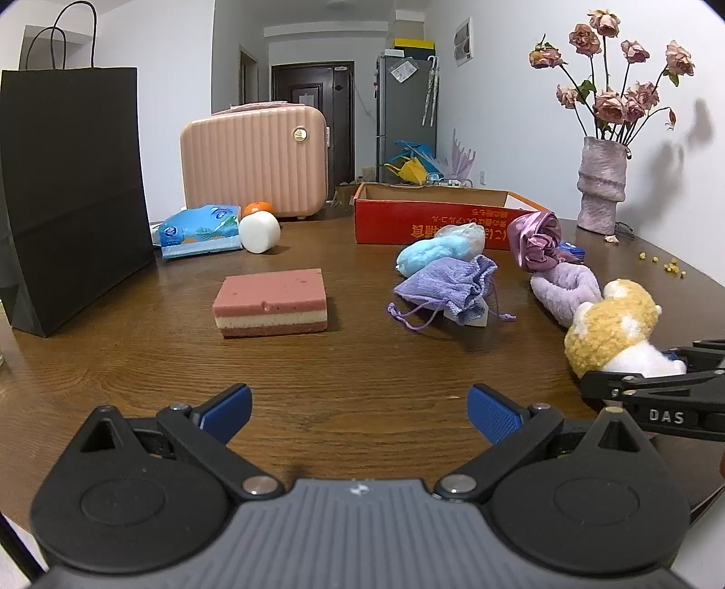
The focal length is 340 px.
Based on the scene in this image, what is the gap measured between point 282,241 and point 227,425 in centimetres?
46.3

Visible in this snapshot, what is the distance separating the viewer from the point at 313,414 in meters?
0.207

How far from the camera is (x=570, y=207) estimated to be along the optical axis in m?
1.096

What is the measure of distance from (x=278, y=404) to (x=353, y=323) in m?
0.117

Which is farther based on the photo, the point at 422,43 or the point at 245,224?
the point at 422,43

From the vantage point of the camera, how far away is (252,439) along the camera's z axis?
186mm

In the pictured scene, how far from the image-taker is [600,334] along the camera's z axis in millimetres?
186

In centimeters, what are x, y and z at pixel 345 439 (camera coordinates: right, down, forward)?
(-0.9, 8.0, 18.9)

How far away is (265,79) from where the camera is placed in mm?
3750

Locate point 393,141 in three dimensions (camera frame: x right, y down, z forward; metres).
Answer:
(0.304, -1.517, 2.913)

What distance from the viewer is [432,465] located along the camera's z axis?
0.170 metres

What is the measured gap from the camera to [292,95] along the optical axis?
4098 millimetres

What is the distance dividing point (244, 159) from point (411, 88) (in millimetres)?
2782

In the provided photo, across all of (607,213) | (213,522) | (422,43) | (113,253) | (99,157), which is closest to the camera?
(213,522)

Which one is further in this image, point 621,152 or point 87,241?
point 621,152

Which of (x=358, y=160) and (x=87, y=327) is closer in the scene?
(x=87, y=327)

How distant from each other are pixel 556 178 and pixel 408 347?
1.299m

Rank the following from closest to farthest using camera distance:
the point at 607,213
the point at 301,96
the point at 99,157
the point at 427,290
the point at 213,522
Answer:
the point at 213,522 → the point at 427,290 → the point at 99,157 → the point at 607,213 → the point at 301,96

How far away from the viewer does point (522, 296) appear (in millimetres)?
360

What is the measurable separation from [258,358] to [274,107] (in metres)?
0.585

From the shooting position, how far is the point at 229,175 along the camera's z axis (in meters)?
0.608

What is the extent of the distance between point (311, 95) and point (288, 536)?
510.0cm

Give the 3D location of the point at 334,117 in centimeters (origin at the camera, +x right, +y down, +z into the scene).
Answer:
(-37.5, -265.4, 430.3)
